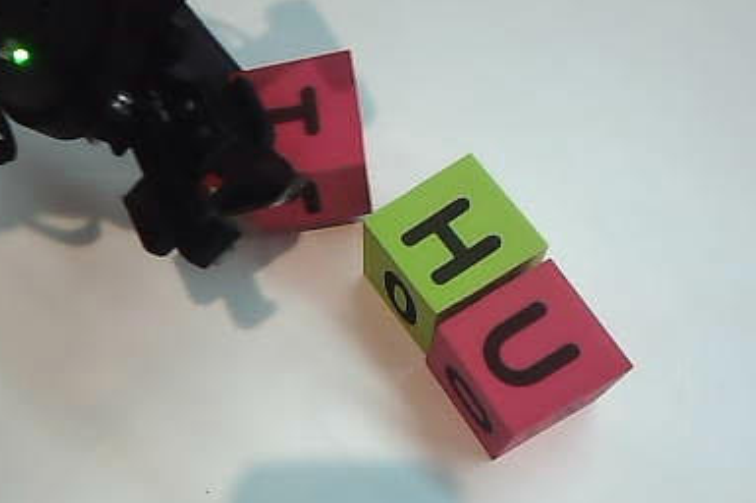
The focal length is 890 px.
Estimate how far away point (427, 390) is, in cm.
37.8
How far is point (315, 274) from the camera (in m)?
0.400
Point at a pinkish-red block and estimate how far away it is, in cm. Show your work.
Pixel: (521, 358)
Endpoints: (454, 404), (590, 310)
Span in pixels = sqrt((590 - 454)^2 + (404 - 310)^2) = 165 px
True span ≈ 6.3 cm
Depth = focal length * true span / span in pixels = 890 * 6.3 / 165 = 34.0 cm
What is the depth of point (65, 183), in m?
0.429
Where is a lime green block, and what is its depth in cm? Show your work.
Pixel: (446, 240)
Endpoints: (382, 295), (506, 195)
Span in pixels = sqrt((506 - 382)^2 + (295 - 195)^2) = 159 px
True span ≈ 6.4 cm
Depth = focal length * true span / span in pixels = 890 * 6.4 / 159 = 35.8 cm
